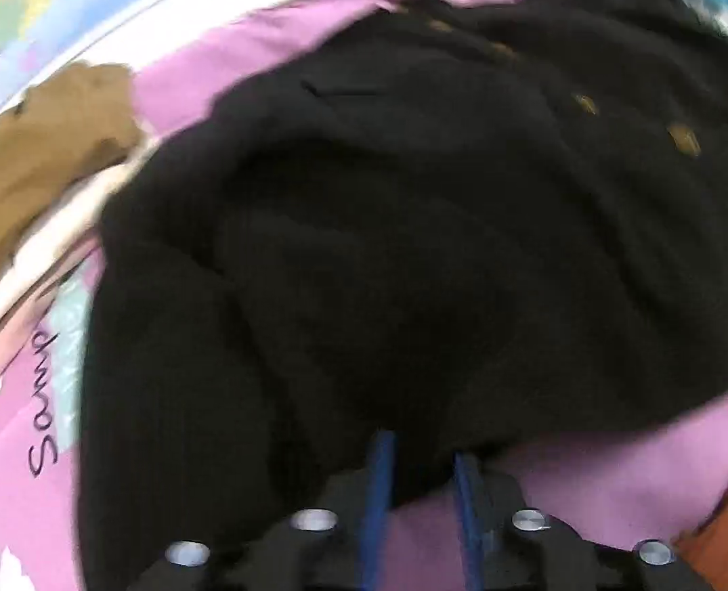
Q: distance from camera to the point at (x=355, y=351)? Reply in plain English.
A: The point at (x=355, y=351) sits 140 millimetres from the camera.
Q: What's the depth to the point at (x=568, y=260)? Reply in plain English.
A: The point at (x=568, y=260) sits 145 millimetres from the camera.
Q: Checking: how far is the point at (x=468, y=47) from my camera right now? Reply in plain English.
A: The camera sees the point at (x=468, y=47) at a depth of 266 millimetres.
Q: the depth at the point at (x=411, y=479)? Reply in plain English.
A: Along the camera's viewing axis, the point at (x=411, y=479) is 117 millimetres out.
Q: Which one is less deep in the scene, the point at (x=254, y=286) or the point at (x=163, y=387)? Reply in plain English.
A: Looking at the point at (x=254, y=286) and the point at (x=163, y=387), what sits nearer the lens is the point at (x=163, y=387).
